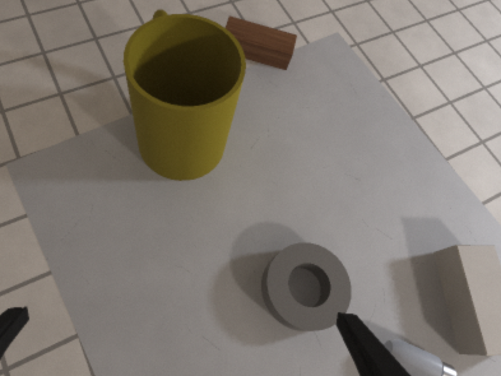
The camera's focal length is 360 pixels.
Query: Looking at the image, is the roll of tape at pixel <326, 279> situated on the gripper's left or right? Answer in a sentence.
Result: Horizontally, the roll of tape at pixel <326, 279> is offset from the gripper to the right.
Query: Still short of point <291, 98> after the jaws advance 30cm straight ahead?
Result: nope
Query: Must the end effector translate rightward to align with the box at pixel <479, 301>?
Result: yep
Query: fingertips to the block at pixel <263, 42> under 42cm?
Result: yep
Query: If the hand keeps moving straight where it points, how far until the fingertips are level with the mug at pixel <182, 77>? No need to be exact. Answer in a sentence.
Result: Only counting the approach direction, the mug at pixel <182, 77> is forward of the fingertip plane by 0.21m.
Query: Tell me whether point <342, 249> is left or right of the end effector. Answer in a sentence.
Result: The lateral correction needed for point <342, 249> is to the right.
